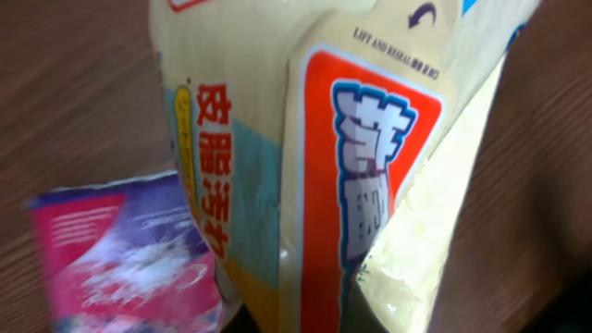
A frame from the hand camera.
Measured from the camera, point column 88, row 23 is 27.1 centimeters away.
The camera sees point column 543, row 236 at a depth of 36.9 centimeters.
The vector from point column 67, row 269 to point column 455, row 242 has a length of 37.2 centimeters.
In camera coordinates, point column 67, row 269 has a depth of 22.2 centimeters.
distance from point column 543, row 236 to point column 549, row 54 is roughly 23.2 centimeters
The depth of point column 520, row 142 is 36.7 centimeters.
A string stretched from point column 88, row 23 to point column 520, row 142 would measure 48.5 centimeters.
